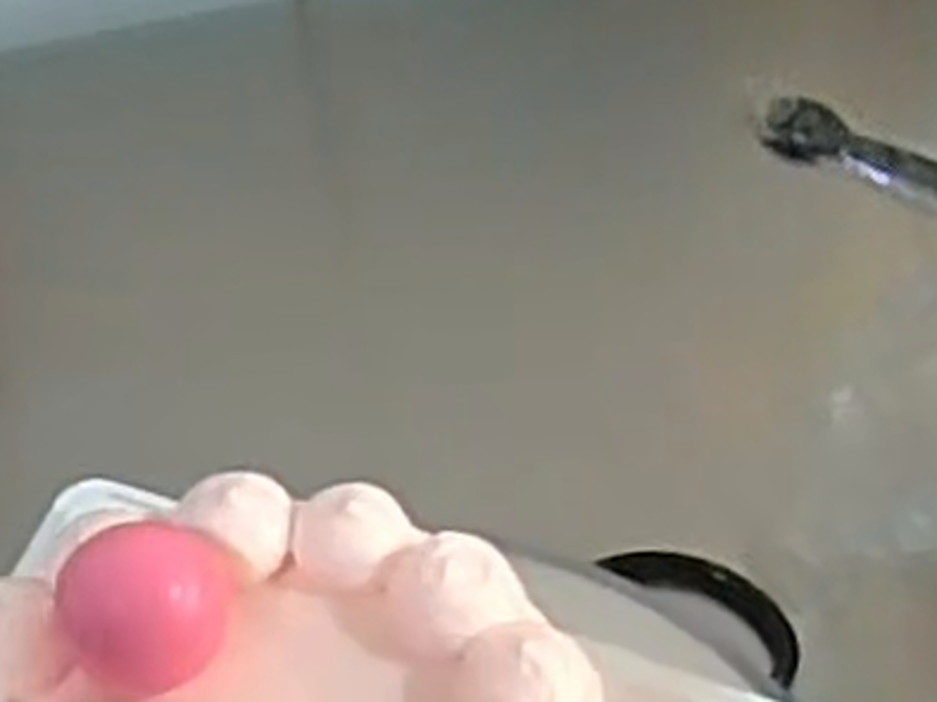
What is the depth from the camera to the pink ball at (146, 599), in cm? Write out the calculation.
Opposite edges: (53, 601), (237, 601)
Physical size parallel to the image plane ≈ 3.8 cm
Size in the image = 237 - 53 = 184 px
Focal length ≈ 1780 px
Depth = focal length × physical size / size in the image = 1780 × 3.8 / 184 = 36.8 cm
